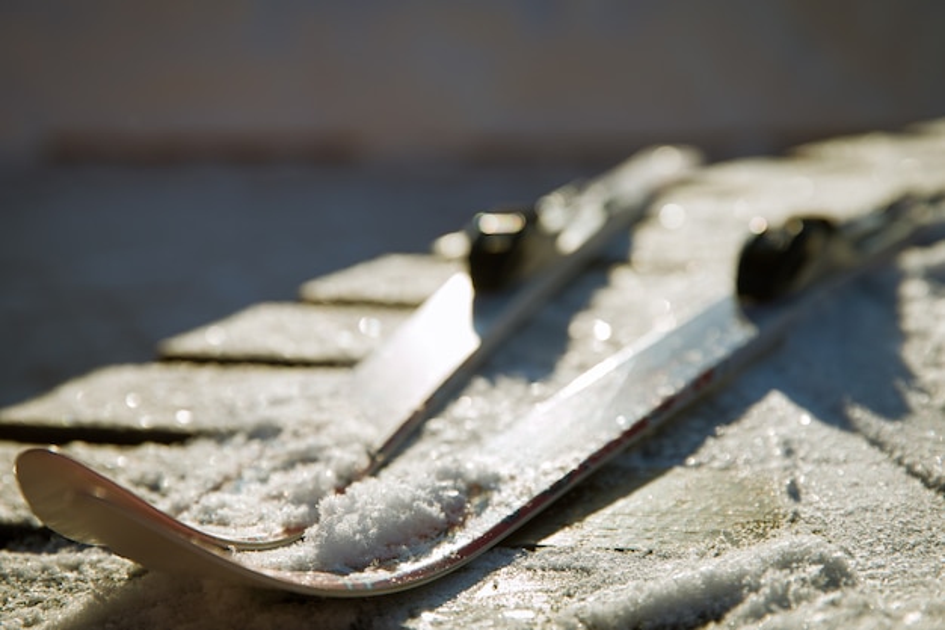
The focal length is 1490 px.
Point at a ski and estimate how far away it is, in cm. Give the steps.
Position in the image: (530, 440)
Opposite edges: (138, 561), (930, 213)
Size in pixels = √((930 - 138)² + (561 - 213)²) = 865 px
Actual size ≈ 70.0 cm
Distance = focal length · actual size / size in pixels = 1490 · 70.0 / 865 = 120.6 cm
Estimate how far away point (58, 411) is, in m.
1.369
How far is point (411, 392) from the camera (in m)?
1.315
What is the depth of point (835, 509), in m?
1.103
